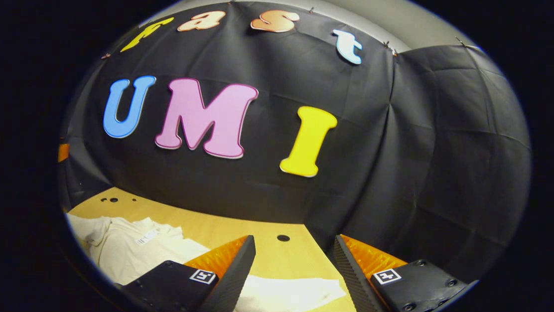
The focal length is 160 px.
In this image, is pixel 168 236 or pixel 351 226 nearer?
pixel 168 236

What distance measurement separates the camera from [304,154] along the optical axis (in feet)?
2.16

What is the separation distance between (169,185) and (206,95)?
46.0cm

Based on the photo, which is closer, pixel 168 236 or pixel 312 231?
pixel 168 236

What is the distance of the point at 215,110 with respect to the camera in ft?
1.82

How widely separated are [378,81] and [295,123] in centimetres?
63.1

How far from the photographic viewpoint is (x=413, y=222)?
0.44m

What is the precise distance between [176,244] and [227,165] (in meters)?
0.40

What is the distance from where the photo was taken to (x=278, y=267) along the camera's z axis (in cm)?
37.9

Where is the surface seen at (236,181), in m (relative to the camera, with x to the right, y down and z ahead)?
(-0.169, 0.119, 0.645)

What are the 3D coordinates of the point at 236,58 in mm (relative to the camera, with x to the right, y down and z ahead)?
(-184, -478, 549)

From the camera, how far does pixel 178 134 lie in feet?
1.80

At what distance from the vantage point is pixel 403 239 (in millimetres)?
438

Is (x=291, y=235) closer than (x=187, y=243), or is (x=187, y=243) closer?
(x=187, y=243)

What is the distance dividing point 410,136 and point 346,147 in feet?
1.19

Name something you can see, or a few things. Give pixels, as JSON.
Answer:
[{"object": "sleeve", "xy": [291, 295]}]

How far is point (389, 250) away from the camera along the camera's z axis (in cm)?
46.9

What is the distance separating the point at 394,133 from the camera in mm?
671
